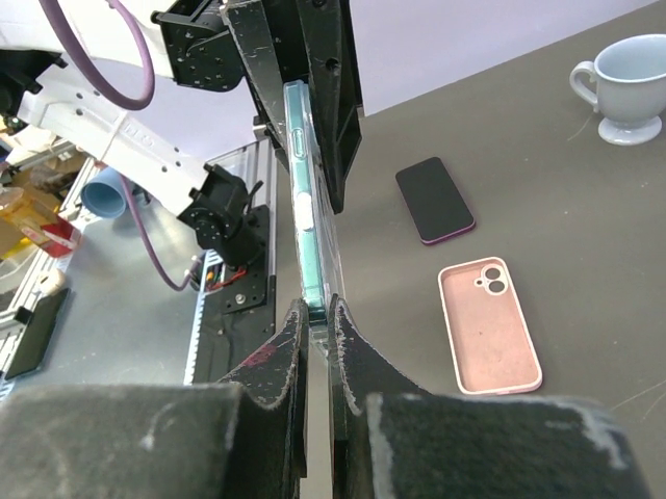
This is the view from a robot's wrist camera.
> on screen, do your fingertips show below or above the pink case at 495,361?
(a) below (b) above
(b) above
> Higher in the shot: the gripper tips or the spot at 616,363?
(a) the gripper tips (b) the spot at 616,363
(a) the gripper tips
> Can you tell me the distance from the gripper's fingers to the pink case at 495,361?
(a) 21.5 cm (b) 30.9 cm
(b) 30.9 cm
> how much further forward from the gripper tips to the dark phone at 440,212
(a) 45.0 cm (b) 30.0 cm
(b) 30.0 cm
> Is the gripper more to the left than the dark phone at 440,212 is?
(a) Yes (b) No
(a) Yes
